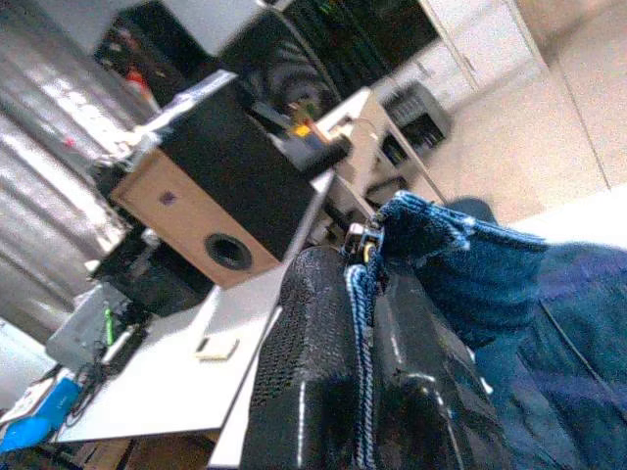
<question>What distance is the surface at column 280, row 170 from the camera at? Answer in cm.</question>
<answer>About 93.2 cm from the camera.</answer>
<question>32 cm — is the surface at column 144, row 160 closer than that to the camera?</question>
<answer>no</answer>
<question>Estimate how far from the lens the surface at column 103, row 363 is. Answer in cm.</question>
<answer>Estimated at 107.1 cm.</answer>
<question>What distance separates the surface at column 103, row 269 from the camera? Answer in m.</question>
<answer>1.064 m from the camera.</answer>
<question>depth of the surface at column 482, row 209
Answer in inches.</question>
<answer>About 44.2 in from the camera.</answer>
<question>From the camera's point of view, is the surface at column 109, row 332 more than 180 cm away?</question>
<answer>no</answer>
